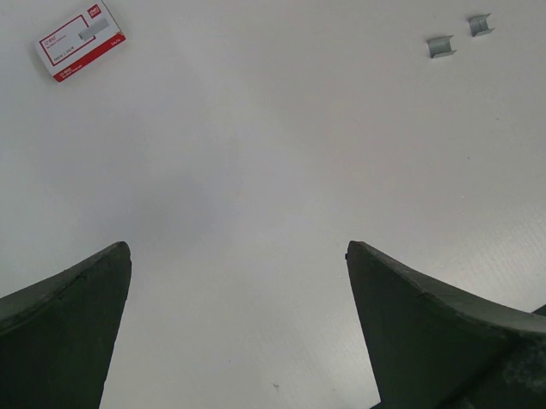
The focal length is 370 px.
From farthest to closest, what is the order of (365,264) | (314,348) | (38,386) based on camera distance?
(314,348) → (365,264) → (38,386)

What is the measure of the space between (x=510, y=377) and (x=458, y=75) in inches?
11.51

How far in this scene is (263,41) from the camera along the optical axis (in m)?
0.305

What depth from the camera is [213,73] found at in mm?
304

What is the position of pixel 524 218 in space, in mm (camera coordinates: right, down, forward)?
(189, 11, 295)

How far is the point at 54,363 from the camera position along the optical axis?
8.5 centimetres

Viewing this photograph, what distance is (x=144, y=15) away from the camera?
0.308 m

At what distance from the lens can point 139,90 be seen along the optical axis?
11.95 inches

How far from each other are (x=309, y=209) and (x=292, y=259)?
42 millimetres

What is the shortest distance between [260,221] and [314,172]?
0.057 meters

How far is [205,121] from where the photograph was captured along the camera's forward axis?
30.2 cm

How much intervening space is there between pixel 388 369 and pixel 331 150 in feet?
0.683

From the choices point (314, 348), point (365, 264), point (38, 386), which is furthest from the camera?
point (314, 348)

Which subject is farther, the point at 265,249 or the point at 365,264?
the point at 265,249

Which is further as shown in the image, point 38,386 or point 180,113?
point 180,113

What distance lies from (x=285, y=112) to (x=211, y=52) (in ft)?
0.262

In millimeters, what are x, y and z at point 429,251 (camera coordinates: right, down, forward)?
(119, 36, 293)

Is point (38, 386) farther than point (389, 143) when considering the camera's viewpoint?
No

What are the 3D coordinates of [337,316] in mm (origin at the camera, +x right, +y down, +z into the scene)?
(49, 87, 291)

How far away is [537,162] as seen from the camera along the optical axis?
0.975ft

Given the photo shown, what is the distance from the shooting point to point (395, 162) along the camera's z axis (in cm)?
29.8

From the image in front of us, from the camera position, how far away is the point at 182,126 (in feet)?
0.989

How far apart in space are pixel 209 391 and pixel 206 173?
0.569 feet
